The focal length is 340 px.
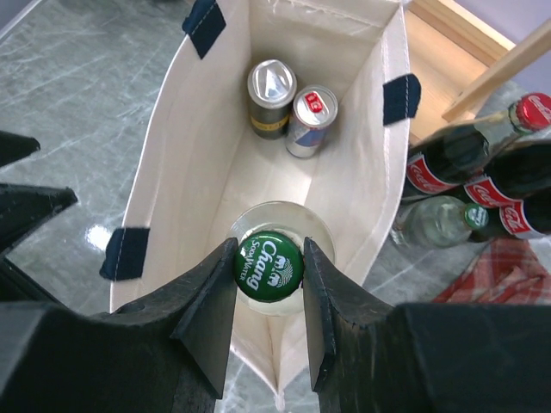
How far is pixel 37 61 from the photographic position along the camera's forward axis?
515mm

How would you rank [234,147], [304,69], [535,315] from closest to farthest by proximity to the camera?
1. [535,315]
2. [304,69]
3. [234,147]

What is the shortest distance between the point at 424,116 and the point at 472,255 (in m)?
0.23

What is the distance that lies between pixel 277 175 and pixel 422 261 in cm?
25.2

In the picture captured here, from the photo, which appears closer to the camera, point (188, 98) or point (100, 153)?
point (188, 98)

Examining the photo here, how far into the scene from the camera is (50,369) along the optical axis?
31 millimetres

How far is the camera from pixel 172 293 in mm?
84

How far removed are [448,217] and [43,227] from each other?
21.08 inches

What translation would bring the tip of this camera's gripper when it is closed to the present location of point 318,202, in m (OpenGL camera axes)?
(0.054, 0.021, -0.313)

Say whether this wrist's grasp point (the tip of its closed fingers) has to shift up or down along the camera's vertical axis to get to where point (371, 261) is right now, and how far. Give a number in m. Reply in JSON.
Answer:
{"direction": "down", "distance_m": 0.023}

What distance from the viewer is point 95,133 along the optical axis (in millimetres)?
504

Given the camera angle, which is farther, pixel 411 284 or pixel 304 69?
pixel 411 284

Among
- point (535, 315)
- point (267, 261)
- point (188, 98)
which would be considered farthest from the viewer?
point (188, 98)

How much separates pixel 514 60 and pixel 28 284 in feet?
2.22

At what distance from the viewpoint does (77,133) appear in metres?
0.50

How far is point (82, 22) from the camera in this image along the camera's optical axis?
0.53 meters

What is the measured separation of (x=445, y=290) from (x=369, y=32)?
14.38 inches

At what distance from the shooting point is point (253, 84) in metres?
0.37

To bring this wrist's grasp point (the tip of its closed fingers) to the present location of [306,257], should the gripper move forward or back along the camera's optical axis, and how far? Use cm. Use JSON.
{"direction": "back", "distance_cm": 2.1}

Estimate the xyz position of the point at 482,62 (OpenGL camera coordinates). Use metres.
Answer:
(0.331, 0.235, -0.553)

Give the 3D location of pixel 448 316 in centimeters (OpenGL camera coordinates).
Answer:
(1.6, -1.1, -3.3)

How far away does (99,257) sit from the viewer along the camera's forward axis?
0.48 meters

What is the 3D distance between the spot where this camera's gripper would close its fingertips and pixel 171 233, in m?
0.18

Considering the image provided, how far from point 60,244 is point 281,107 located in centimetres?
36.7

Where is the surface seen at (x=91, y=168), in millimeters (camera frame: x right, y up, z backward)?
(-281, 54, -495)

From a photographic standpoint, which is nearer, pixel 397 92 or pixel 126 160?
pixel 397 92

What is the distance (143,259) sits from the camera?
25.1 centimetres
